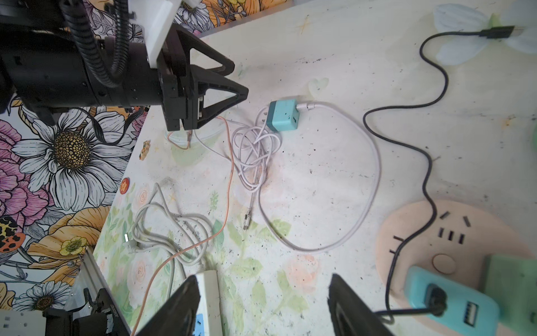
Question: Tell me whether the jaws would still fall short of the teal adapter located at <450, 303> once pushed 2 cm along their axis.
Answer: no

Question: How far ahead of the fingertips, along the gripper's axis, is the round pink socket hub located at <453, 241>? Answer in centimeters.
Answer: About 5.3 cm along the axis.

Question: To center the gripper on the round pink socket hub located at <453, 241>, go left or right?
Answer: The round pink socket hub located at <453, 241>? right.

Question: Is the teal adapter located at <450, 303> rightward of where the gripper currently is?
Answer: yes

